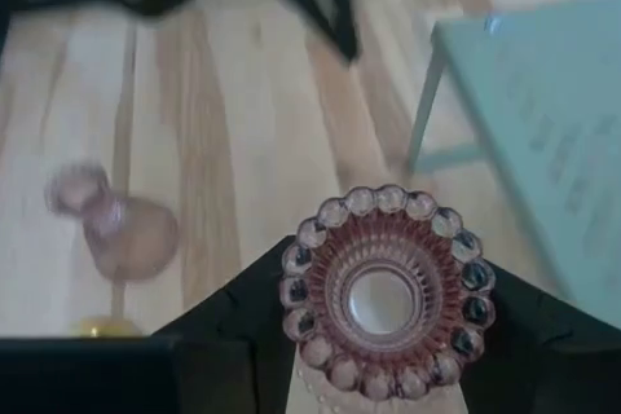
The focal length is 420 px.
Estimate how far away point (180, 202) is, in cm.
35.5
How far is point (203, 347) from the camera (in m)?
0.045
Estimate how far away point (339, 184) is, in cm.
35.7
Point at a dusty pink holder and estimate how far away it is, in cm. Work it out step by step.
Pixel: (387, 283)
Opposite edges: (281, 293), (489, 293)
Size in the image = 489 - 281 = 208 px
True size ≈ 3.6 cm
Distance = focal length · true size / size in the image = 420 · 3.6 / 208 = 7.3 cm
